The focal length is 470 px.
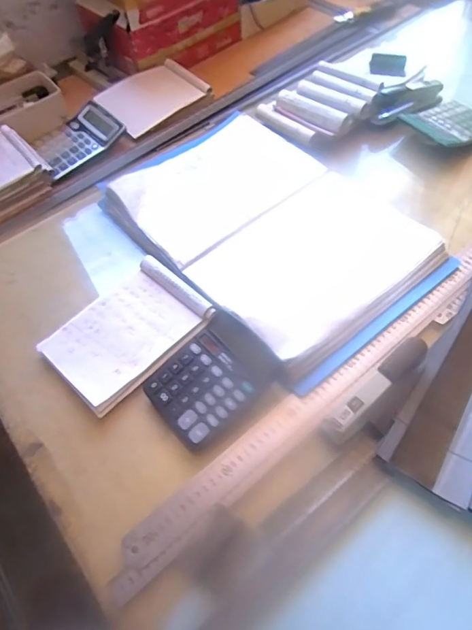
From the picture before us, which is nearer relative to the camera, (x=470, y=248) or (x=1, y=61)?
(x=470, y=248)

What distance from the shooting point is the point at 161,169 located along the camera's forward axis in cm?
80.9

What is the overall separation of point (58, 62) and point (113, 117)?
0.34 m

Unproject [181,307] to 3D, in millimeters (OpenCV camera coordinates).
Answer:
(-75, -11, 641)

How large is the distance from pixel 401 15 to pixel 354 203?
2.412 feet

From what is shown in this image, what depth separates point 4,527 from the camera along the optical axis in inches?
49.99

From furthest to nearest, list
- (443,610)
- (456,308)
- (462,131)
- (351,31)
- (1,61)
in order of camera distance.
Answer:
(351,31)
(1,61)
(462,131)
(456,308)
(443,610)

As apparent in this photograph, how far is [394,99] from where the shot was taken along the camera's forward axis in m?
0.88

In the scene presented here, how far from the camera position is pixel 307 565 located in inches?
18.40

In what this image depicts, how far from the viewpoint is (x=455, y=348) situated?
0.58 metres

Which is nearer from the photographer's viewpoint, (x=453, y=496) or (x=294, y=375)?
(x=453, y=496)

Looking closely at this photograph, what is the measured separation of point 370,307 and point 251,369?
0.18 m

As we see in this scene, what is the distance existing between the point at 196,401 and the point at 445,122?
0.66m

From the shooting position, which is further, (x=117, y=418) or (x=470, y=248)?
(x=470, y=248)

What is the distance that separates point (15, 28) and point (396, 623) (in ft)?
4.19

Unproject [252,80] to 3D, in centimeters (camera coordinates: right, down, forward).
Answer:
(3.7, -51.4, 102.7)

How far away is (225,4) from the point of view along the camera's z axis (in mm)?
1050

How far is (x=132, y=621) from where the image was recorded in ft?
1.51

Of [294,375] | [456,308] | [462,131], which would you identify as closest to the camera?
[294,375]

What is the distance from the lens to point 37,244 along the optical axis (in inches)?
30.26

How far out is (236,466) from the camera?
1.735ft

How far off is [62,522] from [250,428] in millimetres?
233

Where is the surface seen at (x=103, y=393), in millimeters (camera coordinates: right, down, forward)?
(-163, 97, 577)
